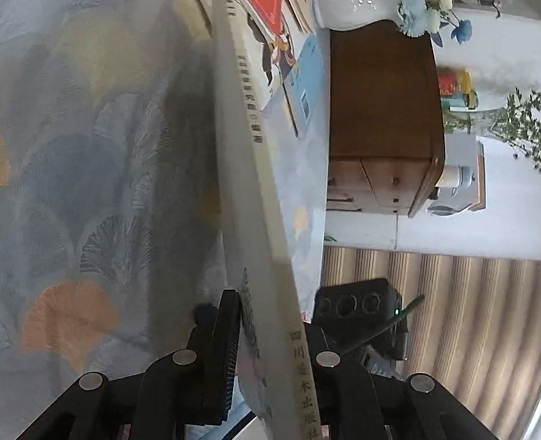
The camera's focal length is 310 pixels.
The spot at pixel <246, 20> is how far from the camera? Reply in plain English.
About 0.234 meters from the camera.
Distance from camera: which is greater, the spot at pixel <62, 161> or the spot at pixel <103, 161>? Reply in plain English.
the spot at pixel <103, 161>
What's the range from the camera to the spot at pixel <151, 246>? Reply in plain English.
Estimated at 0.166 meters.
